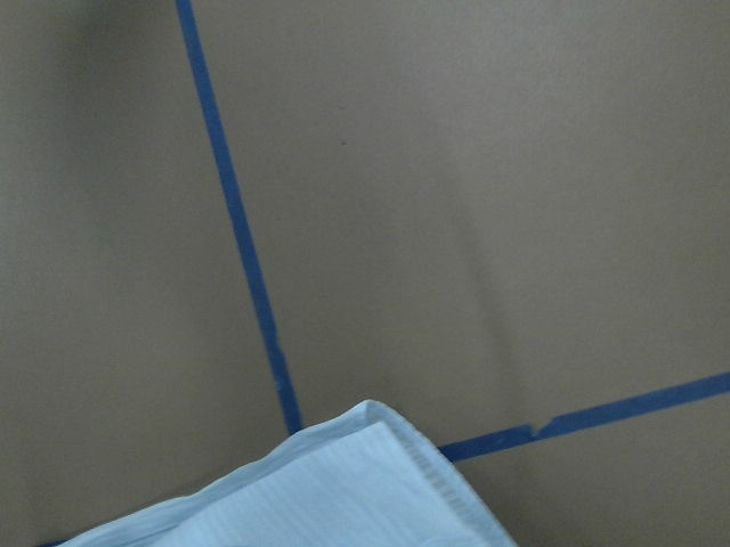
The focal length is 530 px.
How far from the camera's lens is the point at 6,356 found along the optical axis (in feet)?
1.088

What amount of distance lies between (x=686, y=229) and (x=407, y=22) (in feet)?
0.627

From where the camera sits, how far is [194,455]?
0.308 meters

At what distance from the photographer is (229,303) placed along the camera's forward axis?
0.312 metres

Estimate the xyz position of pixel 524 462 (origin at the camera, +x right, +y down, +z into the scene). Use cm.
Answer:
(8.3, 10.1, 27.8)

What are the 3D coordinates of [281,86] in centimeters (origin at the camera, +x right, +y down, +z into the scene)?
(-5.1, -11.2, 31.7)

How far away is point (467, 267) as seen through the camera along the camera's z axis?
0.960 feet

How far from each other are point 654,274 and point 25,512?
38.9 cm

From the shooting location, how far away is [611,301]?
278 mm

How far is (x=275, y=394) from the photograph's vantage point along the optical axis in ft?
0.996

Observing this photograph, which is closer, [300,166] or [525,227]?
[525,227]

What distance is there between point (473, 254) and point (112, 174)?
22.8 cm

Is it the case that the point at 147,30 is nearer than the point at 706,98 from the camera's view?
No

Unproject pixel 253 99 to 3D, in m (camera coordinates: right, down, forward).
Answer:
(-0.068, -0.104, 0.319)

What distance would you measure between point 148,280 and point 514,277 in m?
0.217

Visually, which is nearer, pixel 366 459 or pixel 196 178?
pixel 366 459

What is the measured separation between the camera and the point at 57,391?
0.325 m

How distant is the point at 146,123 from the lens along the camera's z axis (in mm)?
329

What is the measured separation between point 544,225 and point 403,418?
131mm

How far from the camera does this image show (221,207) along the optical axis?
1.044 feet

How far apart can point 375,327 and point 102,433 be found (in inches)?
7.04
